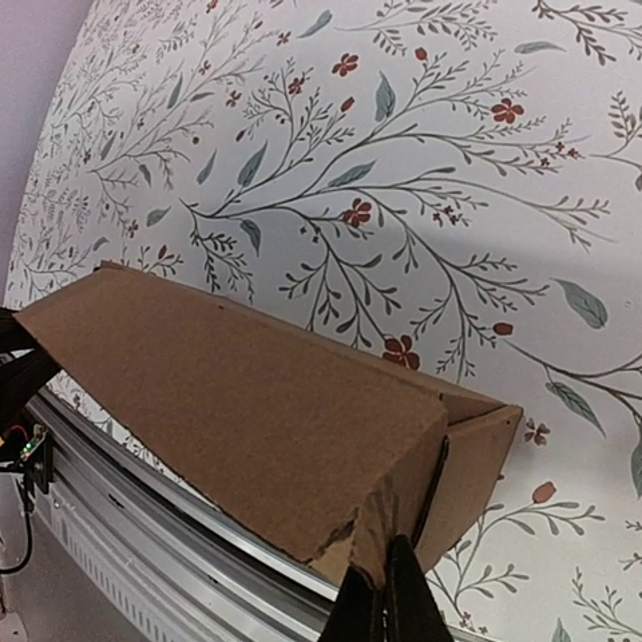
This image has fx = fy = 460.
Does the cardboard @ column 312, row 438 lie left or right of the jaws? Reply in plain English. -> For the cardboard @ column 312, row 438, it's left.
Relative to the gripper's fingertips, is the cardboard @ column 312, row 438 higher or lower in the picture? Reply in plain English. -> In the picture, the cardboard @ column 312, row 438 appears higher than the gripper's fingertips.
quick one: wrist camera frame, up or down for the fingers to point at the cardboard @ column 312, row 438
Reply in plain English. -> Up in the wrist-cam view.
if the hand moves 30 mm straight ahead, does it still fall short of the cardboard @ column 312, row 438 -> no
